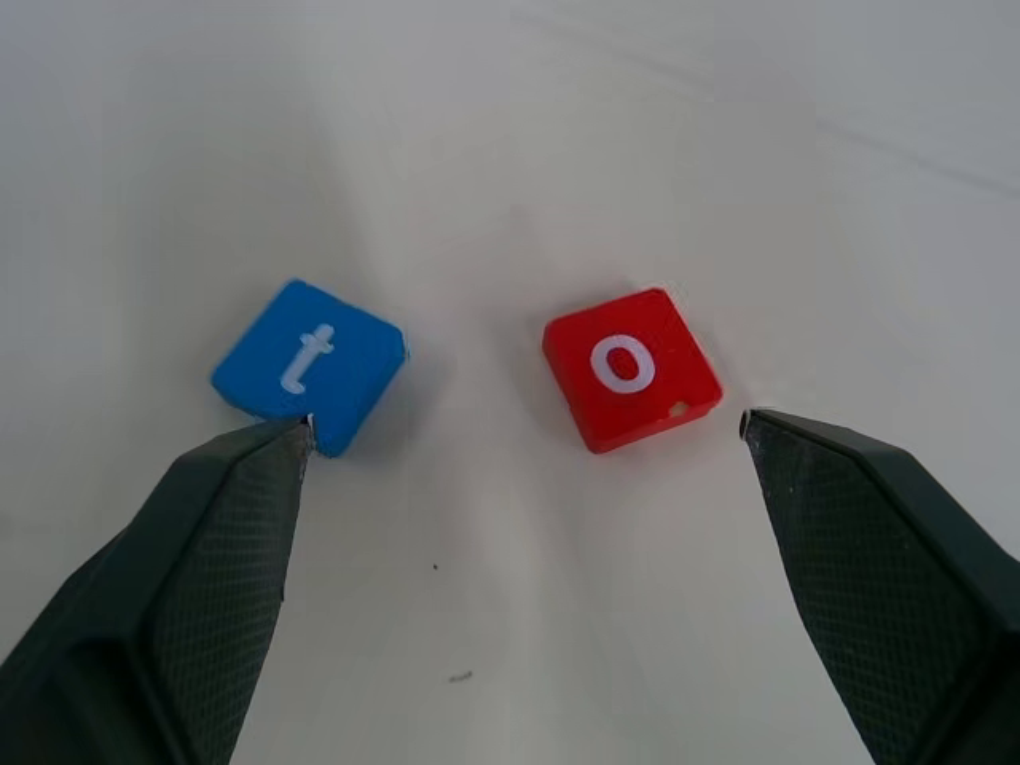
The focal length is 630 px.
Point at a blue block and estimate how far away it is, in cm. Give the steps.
Location: (321, 357)
Opposite edges: (247, 330), (376, 399)
Span in pixels = sqrt((376 - 247)^2 + (399 - 330)^2) = 146 px
Real span: about 3.5 cm
Distance from the camera = focal length * real span / span in pixels = 630 * 3.5 / 146 = 15.1 cm
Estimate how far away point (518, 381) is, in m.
0.160
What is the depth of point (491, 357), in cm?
16.2
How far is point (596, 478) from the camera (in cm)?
14.9
